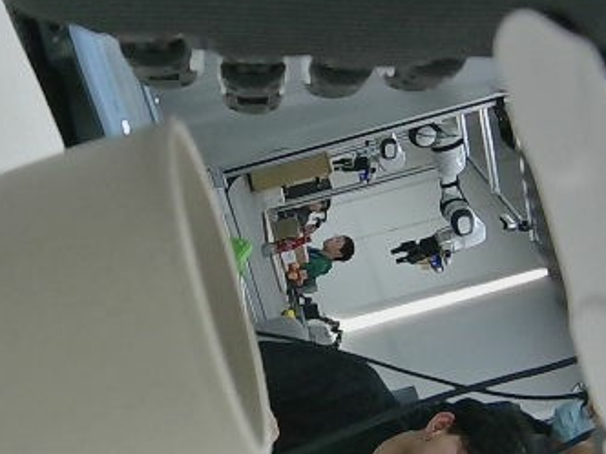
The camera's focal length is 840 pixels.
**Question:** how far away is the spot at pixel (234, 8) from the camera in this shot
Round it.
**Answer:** That's 9 centimetres.

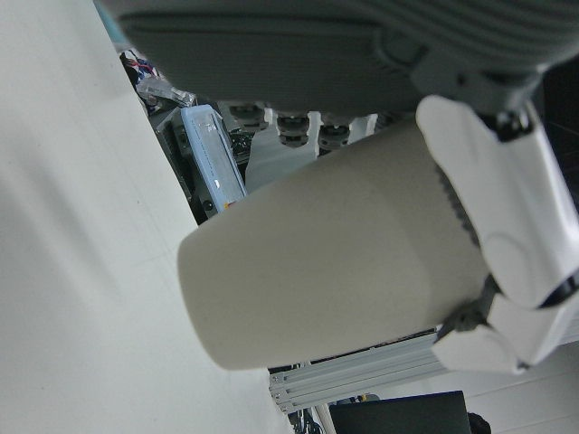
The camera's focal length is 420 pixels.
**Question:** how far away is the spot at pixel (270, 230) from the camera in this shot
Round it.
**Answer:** That's 12 centimetres.

